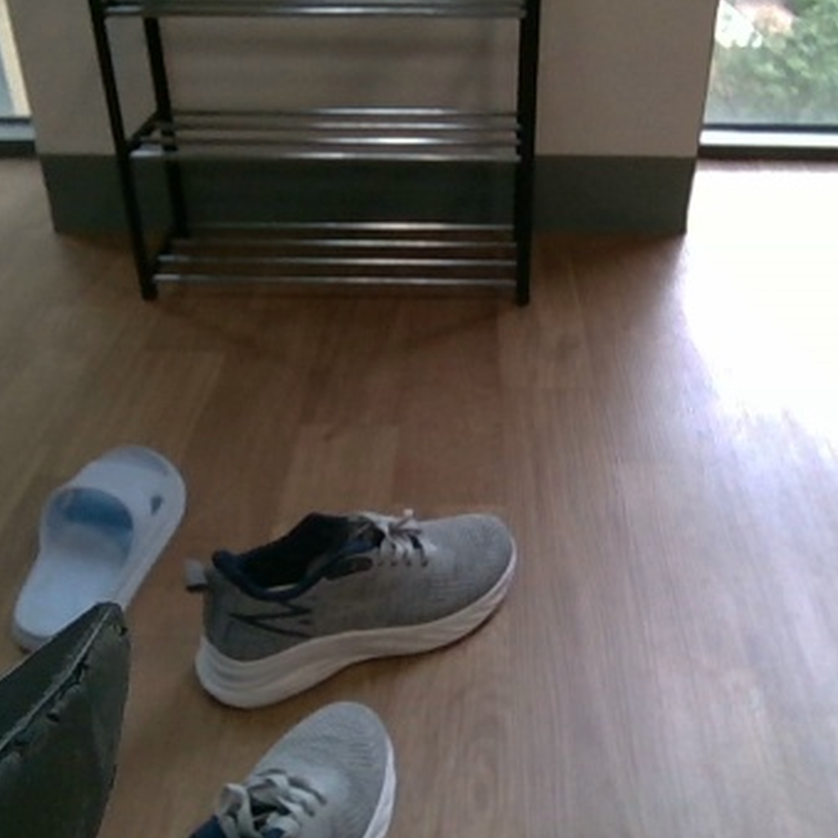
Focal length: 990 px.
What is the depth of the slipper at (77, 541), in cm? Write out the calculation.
True size ≈ 9.8 cm
Endpoints: (42, 519), (142, 583)
Size in pixels = √((142 - 42)² + (583 - 519)²) = 119 px
Depth = focal length · true size / size in pixels = 990 · 9.8 / 119 = 81.5 cm
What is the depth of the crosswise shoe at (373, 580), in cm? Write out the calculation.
True size ≈ 24.3 cm
Endpoints: (204, 637), (509, 536)
Size in pixels = √((509 - 204)² + (637 - 536)²) = 321 px
Depth = focal length · true size / size in pixels = 990 · 24.3 / 321 = 74.9 cm
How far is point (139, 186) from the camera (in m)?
1.362
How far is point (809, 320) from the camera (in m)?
1.180
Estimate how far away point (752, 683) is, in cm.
71.8
